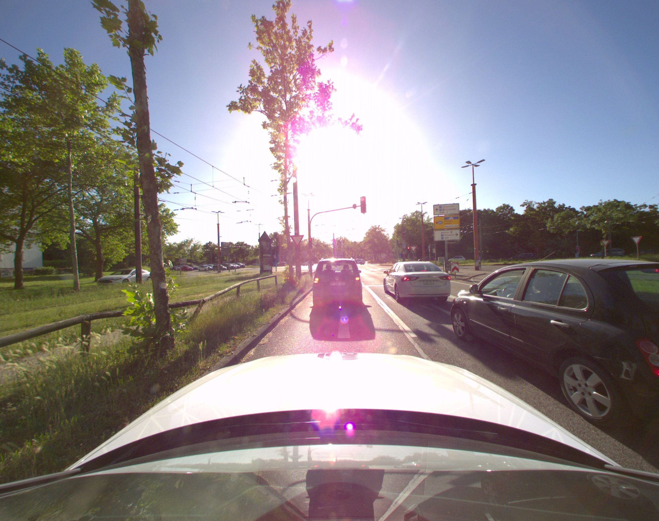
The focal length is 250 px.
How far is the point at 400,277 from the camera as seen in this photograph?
8.63 metres

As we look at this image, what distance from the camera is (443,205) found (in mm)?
22113

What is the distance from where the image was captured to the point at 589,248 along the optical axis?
54.5 metres

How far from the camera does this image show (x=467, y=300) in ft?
14.7

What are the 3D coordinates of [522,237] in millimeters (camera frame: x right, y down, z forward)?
(47500, -5364, 62047)

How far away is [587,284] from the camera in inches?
99.2

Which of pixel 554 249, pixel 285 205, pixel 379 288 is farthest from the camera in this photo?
pixel 554 249

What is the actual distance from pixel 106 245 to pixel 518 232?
8390 centimetres

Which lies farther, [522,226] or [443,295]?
[522,226]

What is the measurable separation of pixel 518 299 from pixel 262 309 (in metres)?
5.86

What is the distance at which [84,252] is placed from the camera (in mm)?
35235

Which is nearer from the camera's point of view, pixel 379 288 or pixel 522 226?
pixel 379 288

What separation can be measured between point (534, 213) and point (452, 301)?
243ft

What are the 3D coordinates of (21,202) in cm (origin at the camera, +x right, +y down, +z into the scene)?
(-2800, -500, 2209)

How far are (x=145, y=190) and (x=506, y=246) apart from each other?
247 feet

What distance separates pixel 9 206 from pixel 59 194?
5539 millimetres

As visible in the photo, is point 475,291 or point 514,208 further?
point 514,208

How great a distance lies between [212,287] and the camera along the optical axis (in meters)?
14.5

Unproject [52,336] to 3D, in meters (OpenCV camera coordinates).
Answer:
(-5.72, 1.55, 5.01)

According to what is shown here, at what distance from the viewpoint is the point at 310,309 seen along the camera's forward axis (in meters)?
7.83

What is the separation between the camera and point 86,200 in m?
23.3

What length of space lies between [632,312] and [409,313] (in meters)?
5.09

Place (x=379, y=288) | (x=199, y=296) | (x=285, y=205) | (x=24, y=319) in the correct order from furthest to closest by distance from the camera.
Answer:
1. (x=379, y=288)
2. (x=285, y=205)
3. (x=24, y=319)
4. (x=199, y=296)
